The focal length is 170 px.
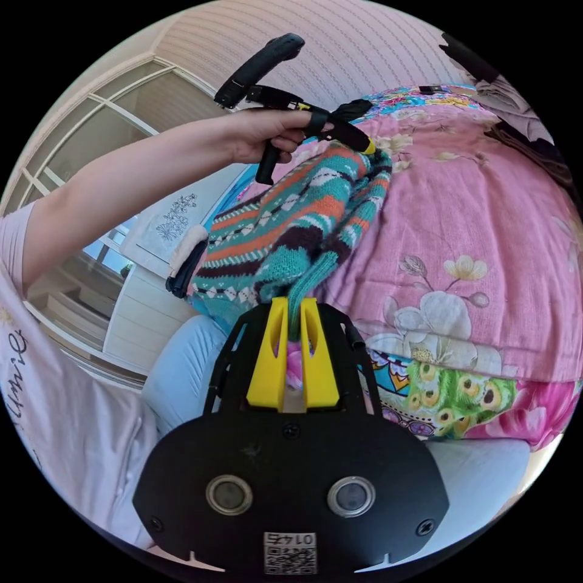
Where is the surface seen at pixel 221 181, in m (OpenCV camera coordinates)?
(-0.644, -1.049, 1.241)

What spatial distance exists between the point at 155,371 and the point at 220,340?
0.723 feet

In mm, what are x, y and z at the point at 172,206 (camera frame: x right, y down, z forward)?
(-951, -727, 1033)

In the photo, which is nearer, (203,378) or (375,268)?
(375,268)

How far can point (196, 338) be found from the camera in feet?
1.498

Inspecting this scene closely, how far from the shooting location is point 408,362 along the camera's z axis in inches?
5.55

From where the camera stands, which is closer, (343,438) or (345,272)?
(343,438)

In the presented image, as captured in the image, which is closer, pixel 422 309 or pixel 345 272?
pixel 422 309

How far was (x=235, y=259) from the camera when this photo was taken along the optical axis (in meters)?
0.373

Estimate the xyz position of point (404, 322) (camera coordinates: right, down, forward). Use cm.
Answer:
(11.0, 2.4, 14.5)

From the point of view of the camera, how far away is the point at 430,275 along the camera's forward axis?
136 mm

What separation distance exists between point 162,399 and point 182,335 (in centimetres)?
20.5

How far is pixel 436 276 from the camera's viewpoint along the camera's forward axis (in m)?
0.132

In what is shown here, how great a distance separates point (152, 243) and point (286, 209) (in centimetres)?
129.9

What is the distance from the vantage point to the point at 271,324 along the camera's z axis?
0.093 m

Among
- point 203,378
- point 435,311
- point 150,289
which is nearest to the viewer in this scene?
point 435,311

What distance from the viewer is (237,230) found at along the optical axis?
15.94 inches

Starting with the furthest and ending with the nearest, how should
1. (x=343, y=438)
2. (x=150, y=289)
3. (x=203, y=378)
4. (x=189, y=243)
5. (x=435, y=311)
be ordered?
(x=150, y=289)
(x=189, y=243)
(x=203, y=378)
(x=435, y=311)
(x=343, y=438)

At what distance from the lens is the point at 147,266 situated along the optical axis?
0.991 meters

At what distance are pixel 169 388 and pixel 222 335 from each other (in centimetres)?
23.5

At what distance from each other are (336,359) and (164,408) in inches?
17.55

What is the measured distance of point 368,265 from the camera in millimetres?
186
